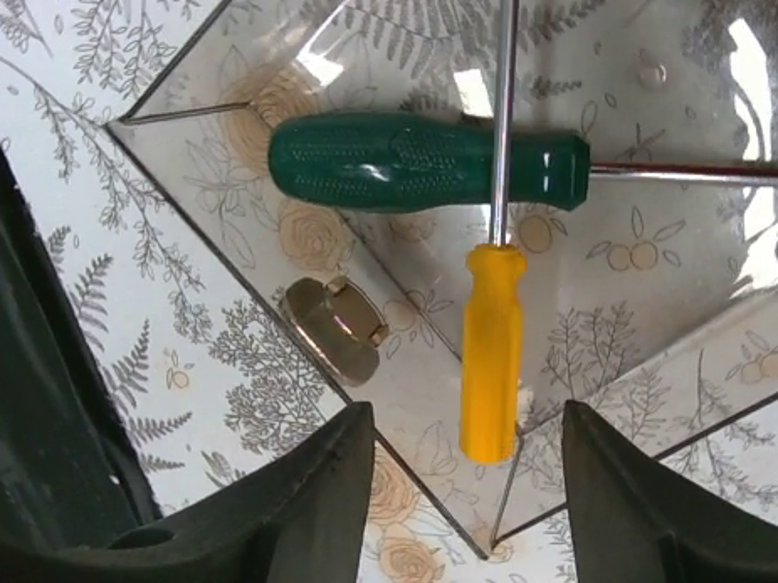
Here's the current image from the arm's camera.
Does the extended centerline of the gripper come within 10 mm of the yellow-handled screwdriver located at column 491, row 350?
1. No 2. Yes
1. No

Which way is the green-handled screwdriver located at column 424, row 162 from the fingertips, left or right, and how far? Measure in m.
0.014 m left

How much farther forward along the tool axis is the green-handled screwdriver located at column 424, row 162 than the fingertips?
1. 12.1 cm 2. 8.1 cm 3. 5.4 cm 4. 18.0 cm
2. 8.1 cm

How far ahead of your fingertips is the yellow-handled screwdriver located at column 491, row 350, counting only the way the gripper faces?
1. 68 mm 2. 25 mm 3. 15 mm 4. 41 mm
4. 41 mm

